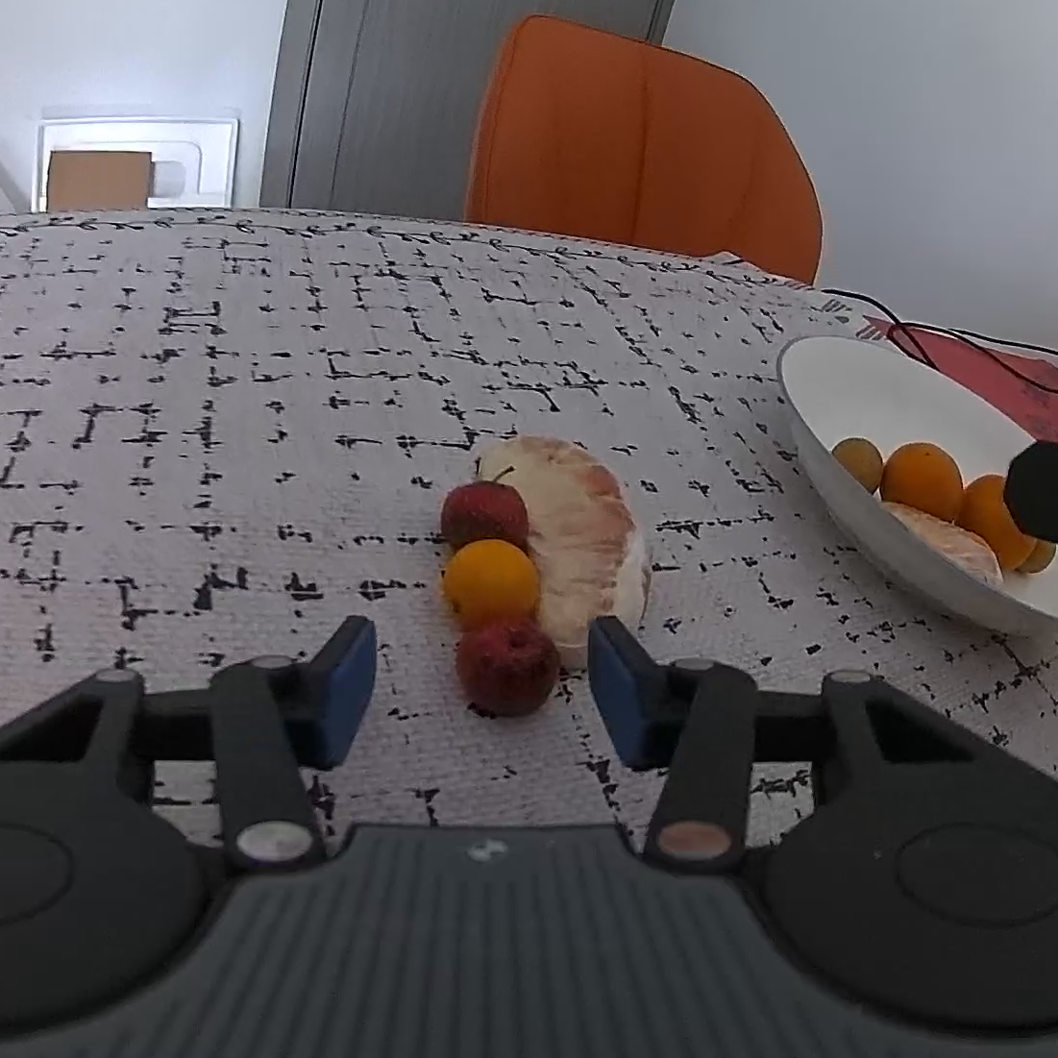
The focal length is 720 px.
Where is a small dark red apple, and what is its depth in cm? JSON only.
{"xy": [505, 664], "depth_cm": 16.4}
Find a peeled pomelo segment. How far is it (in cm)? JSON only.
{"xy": [586, 539], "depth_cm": 21.0}
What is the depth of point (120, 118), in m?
1.294
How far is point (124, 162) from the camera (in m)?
1.329
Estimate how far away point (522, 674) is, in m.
0.165
